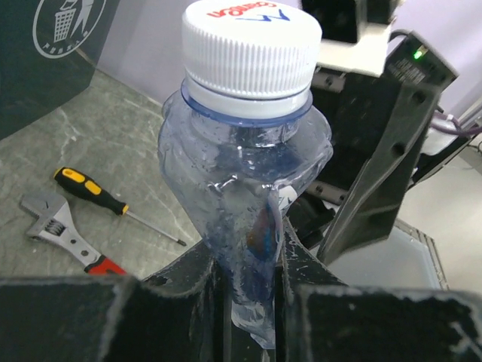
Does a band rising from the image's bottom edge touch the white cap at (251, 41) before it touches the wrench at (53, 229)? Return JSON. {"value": "no"}
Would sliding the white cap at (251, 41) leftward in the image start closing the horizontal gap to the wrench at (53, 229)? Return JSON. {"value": "yes"}
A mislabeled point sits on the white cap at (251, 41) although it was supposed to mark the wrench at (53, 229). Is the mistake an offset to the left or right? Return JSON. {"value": "right"}
